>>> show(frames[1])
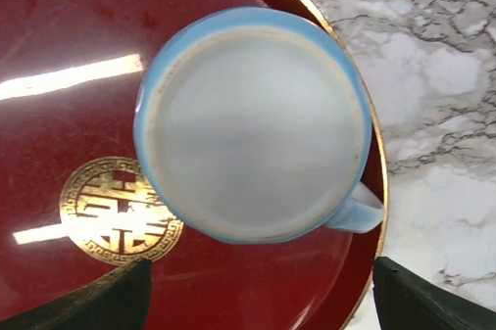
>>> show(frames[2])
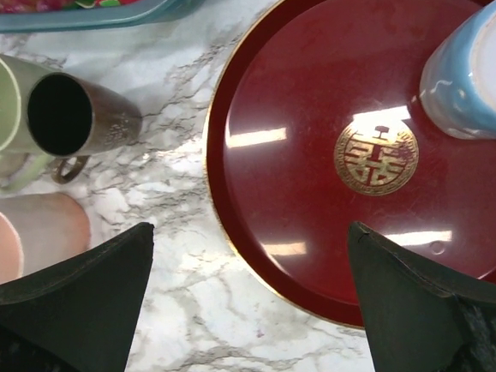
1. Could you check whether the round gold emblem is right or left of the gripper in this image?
Right
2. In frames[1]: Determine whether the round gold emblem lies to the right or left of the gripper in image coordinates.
Left
